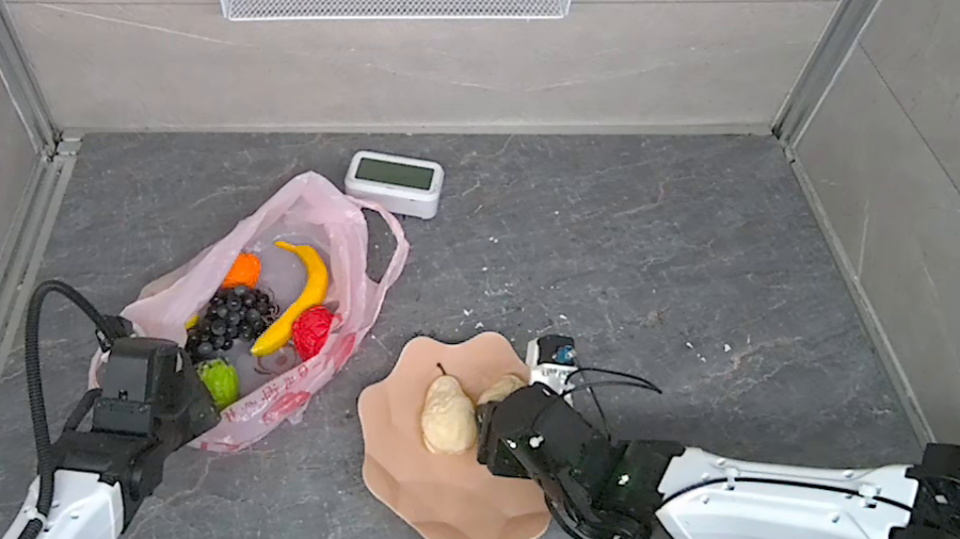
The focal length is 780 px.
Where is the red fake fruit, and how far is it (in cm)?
(308, 327), 93.3 cm
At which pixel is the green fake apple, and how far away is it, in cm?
(222, 379), 89.5 cm
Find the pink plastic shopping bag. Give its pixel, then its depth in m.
(358, 250), 0.949 m
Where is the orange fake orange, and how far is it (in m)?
(245, 272), 1.006 m
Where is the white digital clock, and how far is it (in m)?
(409, 186), 1.101 m
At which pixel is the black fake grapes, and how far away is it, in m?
(232, 316), 0.960 m
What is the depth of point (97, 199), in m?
1.156
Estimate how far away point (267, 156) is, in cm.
120.3
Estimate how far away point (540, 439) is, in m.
0.660
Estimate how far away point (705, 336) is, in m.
1.005
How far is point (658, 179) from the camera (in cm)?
117.9
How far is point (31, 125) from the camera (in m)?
1.226
